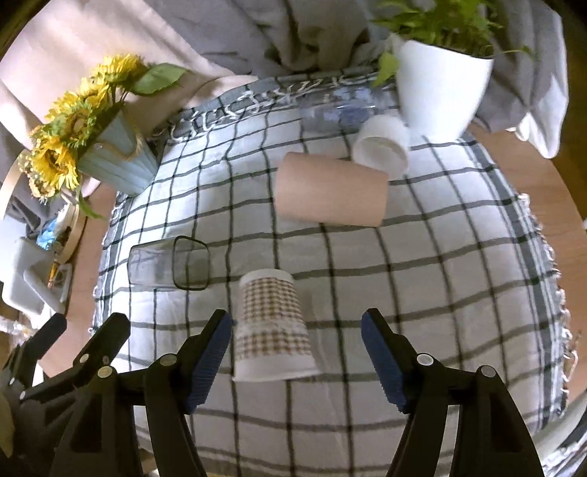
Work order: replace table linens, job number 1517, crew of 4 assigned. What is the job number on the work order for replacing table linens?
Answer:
1517
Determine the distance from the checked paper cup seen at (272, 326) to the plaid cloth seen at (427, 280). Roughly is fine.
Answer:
Around 157 millimeters.
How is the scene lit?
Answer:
Soft, fairly bright light
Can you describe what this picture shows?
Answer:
A black two-fingered gripper reaches over a table with a plaid cloth, several cups lying or standing on it, and potted plants and flowers around the edge.
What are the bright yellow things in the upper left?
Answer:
Sunflowers
